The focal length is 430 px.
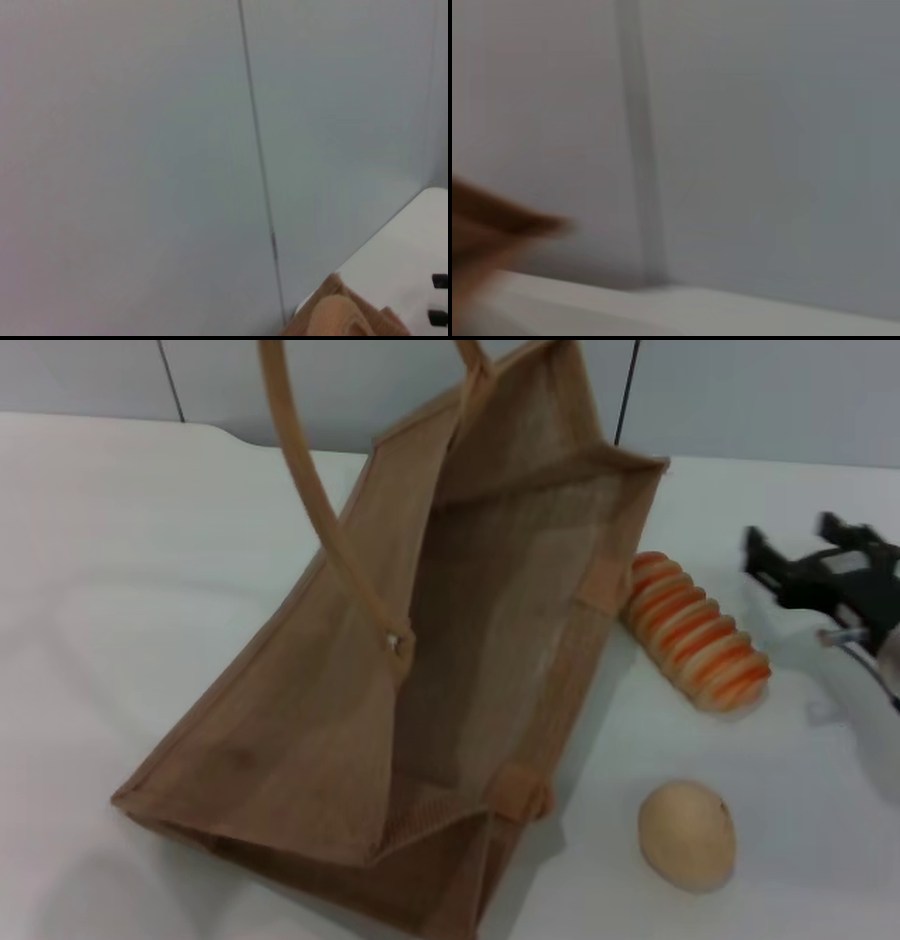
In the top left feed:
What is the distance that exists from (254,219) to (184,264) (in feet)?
0.328

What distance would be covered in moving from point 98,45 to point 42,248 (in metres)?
0.160

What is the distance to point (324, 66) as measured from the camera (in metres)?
0.490

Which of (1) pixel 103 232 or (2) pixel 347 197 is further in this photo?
(2) pixel 347 197

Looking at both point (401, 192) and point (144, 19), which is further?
point (401, 192)

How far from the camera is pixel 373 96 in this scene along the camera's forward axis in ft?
1.888

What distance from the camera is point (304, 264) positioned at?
0.591 m

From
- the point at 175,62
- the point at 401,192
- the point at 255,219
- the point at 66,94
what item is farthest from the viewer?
the point at 401,192

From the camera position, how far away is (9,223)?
31.0 centimetres

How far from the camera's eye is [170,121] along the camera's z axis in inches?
14.67

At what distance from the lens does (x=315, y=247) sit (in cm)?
60.0

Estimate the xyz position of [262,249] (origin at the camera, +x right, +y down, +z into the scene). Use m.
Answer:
(0.052, 0.097, 0.519)

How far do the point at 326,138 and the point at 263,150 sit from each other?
0.370 feet

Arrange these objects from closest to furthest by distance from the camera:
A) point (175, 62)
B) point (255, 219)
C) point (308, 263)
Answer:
point (175, 62) < point (255, 219) < point (308, 263)

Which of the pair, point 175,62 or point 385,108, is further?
point 385,108

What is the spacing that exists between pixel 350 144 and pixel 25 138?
0.416m

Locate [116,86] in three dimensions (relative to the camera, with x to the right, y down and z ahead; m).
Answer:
(-0.079, -0.065, 0.331)

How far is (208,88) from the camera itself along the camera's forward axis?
0.389 m

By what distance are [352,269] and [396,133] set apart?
217 mm

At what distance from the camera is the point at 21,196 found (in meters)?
0.309

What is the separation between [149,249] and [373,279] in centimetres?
37.7

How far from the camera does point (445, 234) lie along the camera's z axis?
683 mm

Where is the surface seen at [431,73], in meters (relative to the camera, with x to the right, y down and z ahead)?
(0.327, -0.148, 0.664)
